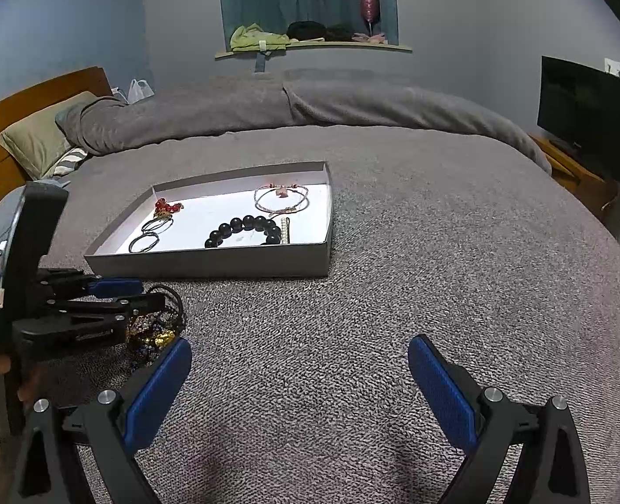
[INFO] closer to viewer the spot at pixel [216, 290] vs the spot at pixel [456, 303]: spot at pixel [456, 303]
[INFO] the spot at pixel [126, 75] z-depth (metres): 1.423
[INFO] Euclidean distance the spot at pixel [209, 206] to the spot at pixel [277, 481] (metres): 0.346
